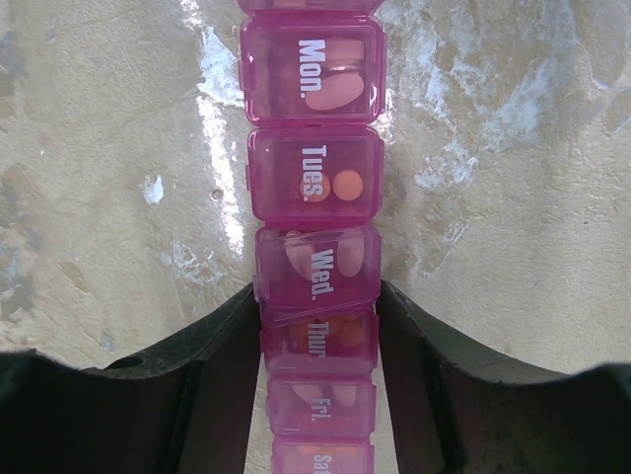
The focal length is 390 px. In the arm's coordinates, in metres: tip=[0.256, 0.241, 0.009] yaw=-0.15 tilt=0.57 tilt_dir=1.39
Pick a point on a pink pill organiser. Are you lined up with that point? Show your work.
Pink pill organiser: pixel (310, 173)
Where the gripper would land: (319, 289)
Gap right in the picture ≈ -0.003 m
Gap up in the picture ≈ 0.048 m
Picture right, in the arm's axes = (cos(yaw), sin(yaw)) = (cos(-0.15), sin(-0.15)) = (0.989, -0.149)
Picture up, in the arm's axes = (-sin(yaw), cos(yaw)) = (0.149, 0.989)
Move = gap right * picture right + gap up * picture up = -0.003 * (0.989, -0.149) + 0.048 * (0.149, 0.989) = (0.004, 0.048) m
New position = tip + move = (0.256, 0.241) + (0.004, 0.048) = (0.260, 0.289) m
Distance to move = sqrt(0.004^2 + 0.048^2) = 0.048 m
Lined up (within 0.02 m)? 0.048 >= 0.02, so no
